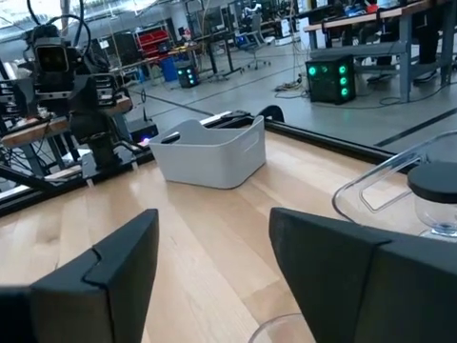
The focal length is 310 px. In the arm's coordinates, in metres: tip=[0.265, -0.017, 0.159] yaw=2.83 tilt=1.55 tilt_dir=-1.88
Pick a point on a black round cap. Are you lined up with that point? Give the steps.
Black round cap: at (445, 182)
Going straight down, the gripper lands: below the picture
Error right in the picture ~ 0.155 m
Error up in the picture ~ 0.105 m
Picture right, in the arm's axes = (cos(yaw), sin(yaw)) = (cos(2.83), sin(2.83)) = (-0.952, 0.307)
Picture up, in the arm's axes = (-sin(yaw), cos(yaw)) = (-0.307, -0.952)
Move = error right * picture right + error up * picture up = 0.155 * (-0.952, 0.307) + 0.105 * (-0.307, -0.952) = (-0.180, -0.052) m
New position = tip + move = (0.265, -0.017) + (-0.180, -0.052) = (0.085, -0.069) m
Distance to move = sqrt((-0.180)**2 + (-0.052)**2) = 0.187 m
Lined up (within 0.02 m)? 0.187 >= 0.02, so no
